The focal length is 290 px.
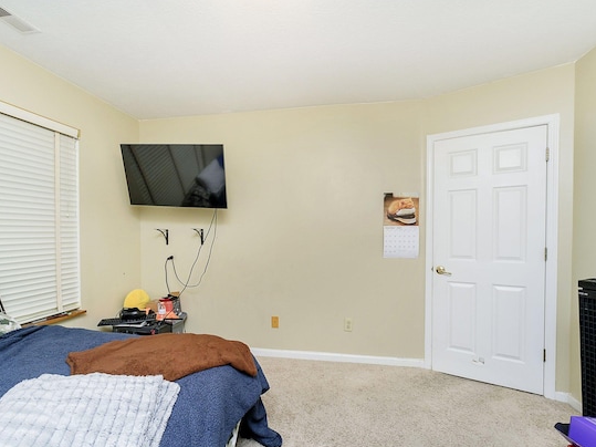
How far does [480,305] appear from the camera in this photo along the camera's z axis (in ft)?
7.91

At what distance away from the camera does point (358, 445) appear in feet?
5.60

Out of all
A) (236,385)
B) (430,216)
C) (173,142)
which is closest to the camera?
(236,385)

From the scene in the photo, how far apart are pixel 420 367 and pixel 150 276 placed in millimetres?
2858

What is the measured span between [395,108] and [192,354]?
257 centimetres

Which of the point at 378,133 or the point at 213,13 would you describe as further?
the point at 378,133

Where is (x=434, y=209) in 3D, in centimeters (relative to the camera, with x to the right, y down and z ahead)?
(122, -12, 260)

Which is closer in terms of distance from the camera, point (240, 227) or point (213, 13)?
point (213, 13)

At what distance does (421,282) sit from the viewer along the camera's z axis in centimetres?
267

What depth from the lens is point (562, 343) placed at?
6.97 ft

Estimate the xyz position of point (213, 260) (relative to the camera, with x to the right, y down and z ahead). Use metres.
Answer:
(-0.88, 0.39, 3.04)

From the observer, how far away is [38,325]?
194 cm

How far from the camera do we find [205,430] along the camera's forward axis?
44.7 inches

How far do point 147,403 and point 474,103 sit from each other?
116 inches

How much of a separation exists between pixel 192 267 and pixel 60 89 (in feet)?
6.13

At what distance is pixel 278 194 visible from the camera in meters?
2.93

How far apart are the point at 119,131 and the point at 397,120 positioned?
8.90ft

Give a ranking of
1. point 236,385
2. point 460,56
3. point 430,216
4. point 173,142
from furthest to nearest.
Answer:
point 173,142
point 430,216
point 460,56
point 236,385

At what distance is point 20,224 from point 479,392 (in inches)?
142

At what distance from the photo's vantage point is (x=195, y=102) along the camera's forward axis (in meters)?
2.73

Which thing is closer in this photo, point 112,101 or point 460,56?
point 460,56

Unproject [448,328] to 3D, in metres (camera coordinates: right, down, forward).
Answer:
(1.32, 0.92, 2.55)

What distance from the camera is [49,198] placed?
7.25ft
